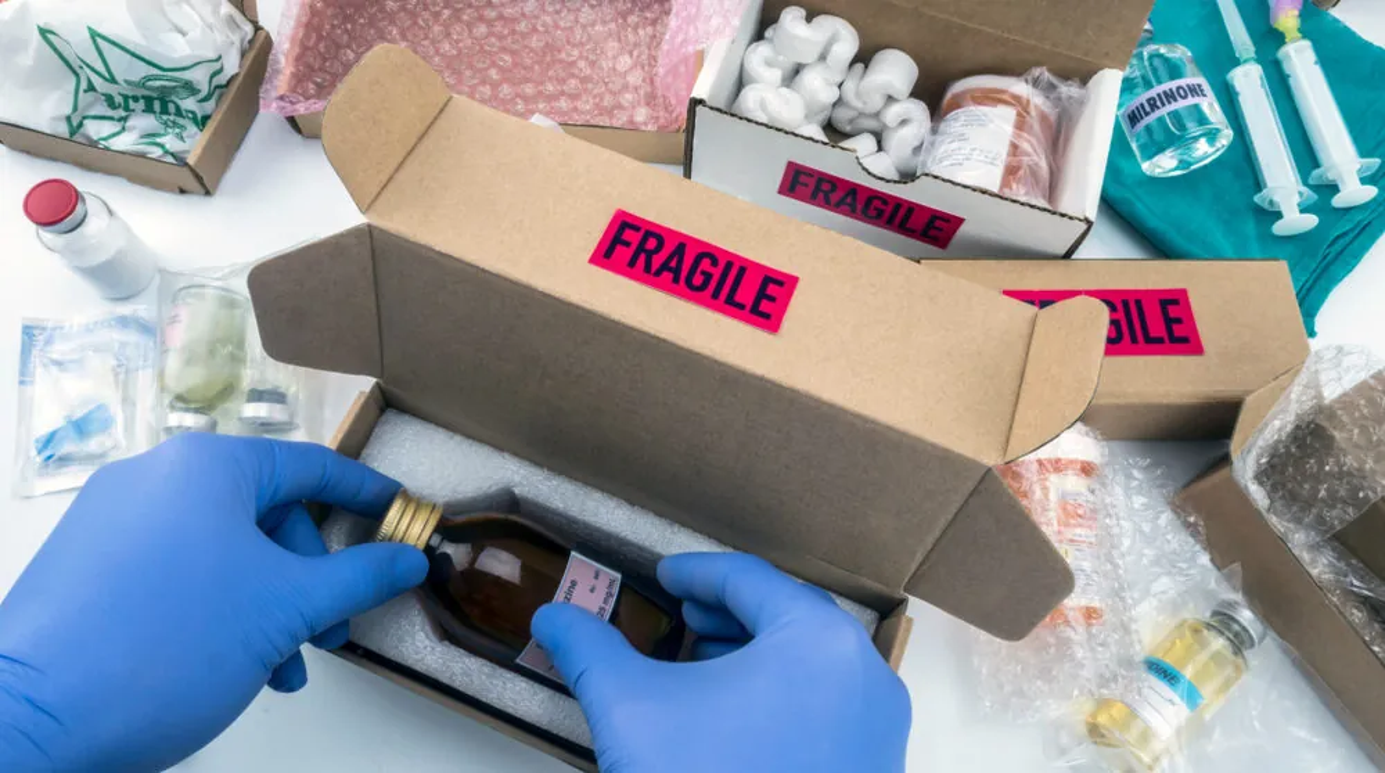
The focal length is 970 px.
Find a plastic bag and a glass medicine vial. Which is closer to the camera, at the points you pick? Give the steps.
Plastic bag: pixel (82, 398), depth ≈ 37.9 cm
Glass medicine vial: pixel (1169, 110), depth ≈ 43.4 cm
Depths: 37.9 < 43.4
Answer: plastic bag
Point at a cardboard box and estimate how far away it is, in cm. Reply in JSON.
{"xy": [1169, 335], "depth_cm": 37.8}
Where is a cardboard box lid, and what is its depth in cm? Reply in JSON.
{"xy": [819, 351], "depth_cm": 28.4}
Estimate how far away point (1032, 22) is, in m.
0.400
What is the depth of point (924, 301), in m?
0.296
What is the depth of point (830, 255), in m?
0.300
